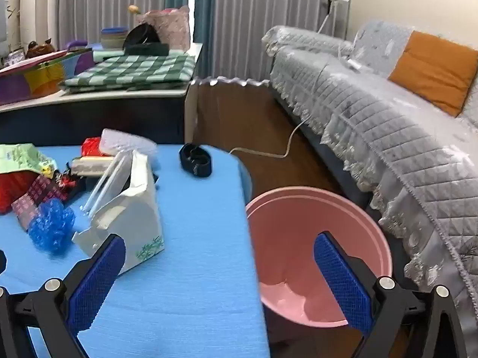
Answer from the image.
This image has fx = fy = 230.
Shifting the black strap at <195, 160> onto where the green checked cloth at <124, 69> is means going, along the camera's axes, 189 mm to the left, 228 mm up and 135 mm forward.
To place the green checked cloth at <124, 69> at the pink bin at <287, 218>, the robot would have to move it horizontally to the right in the image.
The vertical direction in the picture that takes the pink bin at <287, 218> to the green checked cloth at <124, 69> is up.
